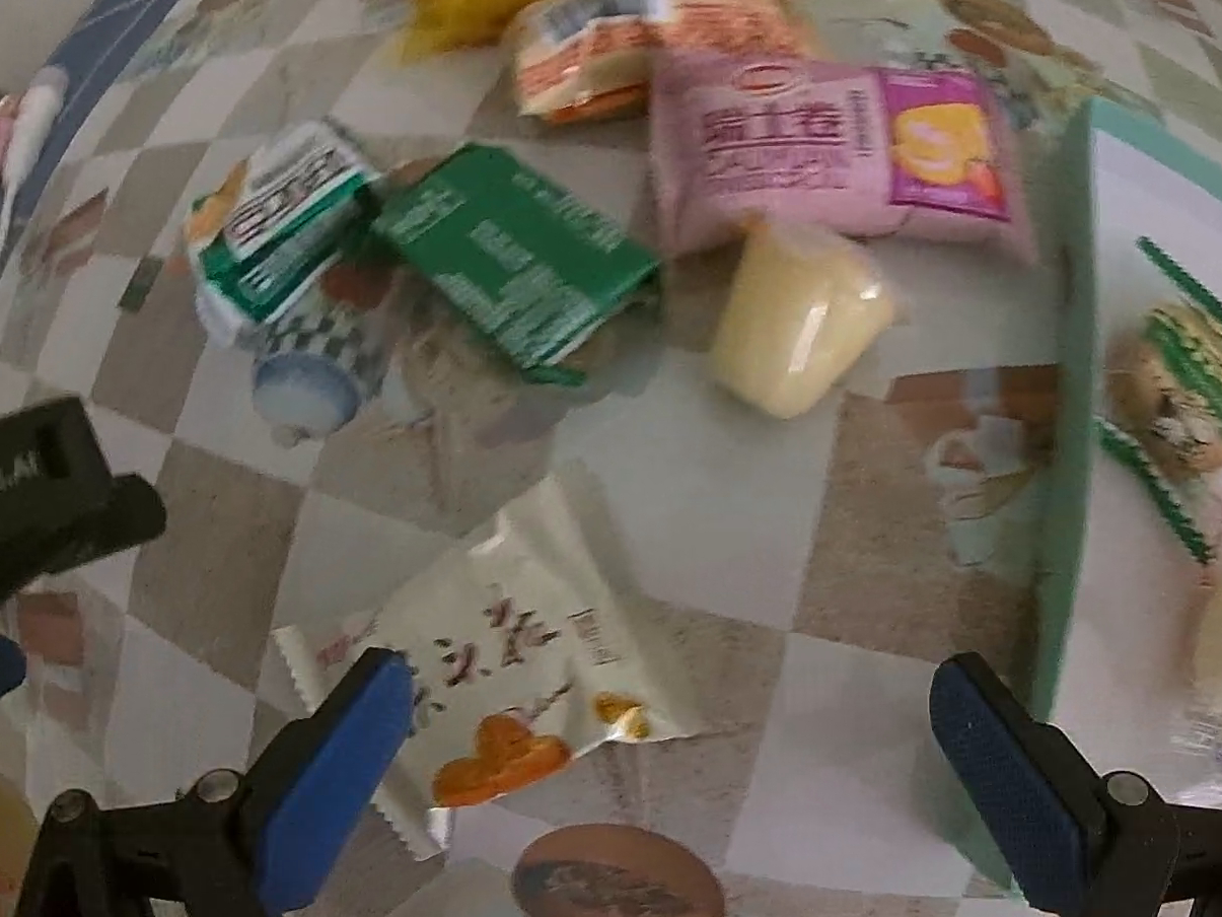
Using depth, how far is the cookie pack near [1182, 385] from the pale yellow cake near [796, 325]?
114mm
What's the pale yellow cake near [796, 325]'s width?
33mm
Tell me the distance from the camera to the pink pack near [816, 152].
134mm
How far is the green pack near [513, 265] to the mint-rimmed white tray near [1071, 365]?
145mm
